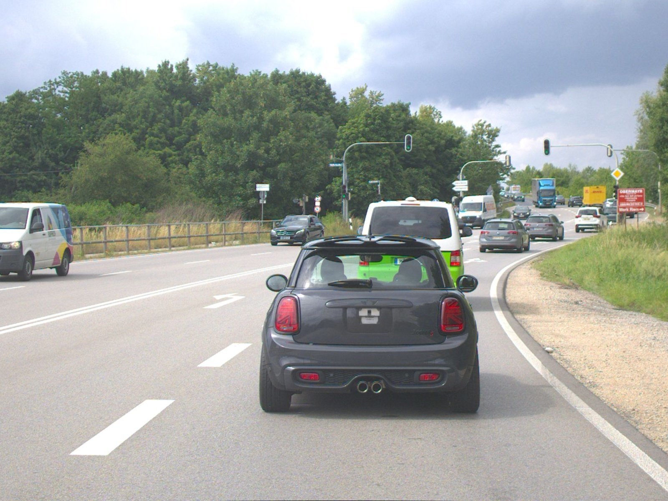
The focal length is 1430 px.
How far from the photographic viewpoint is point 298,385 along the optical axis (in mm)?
10535

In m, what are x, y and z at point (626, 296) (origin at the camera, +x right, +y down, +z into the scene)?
(6.63, 1.03, 32.40)

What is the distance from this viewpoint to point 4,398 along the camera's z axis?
490 inches

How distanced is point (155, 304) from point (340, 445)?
16.6 metres

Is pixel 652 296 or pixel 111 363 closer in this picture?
pixel 111 363

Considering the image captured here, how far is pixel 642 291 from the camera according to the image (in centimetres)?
3197

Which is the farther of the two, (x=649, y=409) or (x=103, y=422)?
(x=649, y=409)

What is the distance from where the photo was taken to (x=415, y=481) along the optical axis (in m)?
8.47

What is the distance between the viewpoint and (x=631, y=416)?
1200 cm

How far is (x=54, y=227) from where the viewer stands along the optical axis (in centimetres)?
3658

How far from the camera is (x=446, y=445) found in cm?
987

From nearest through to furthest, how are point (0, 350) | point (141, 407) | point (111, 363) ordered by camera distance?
point (141, 407) → point (111, 363) → point (0, 350)

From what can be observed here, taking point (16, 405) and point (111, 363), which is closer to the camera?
point (16, 405)

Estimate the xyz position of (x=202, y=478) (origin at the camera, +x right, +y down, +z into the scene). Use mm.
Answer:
(-782, 1350, 8515)

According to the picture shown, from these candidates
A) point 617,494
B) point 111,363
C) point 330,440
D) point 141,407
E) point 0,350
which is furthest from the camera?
point 0,350

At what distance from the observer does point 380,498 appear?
7946mm

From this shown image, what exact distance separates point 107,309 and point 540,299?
31.5ft

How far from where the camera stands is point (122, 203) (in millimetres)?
77552

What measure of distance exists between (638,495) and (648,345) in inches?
449

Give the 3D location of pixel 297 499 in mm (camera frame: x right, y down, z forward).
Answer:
(-201, 1372, 7953)

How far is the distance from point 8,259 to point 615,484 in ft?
95.5

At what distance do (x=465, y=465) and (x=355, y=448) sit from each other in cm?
105

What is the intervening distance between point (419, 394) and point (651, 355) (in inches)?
315
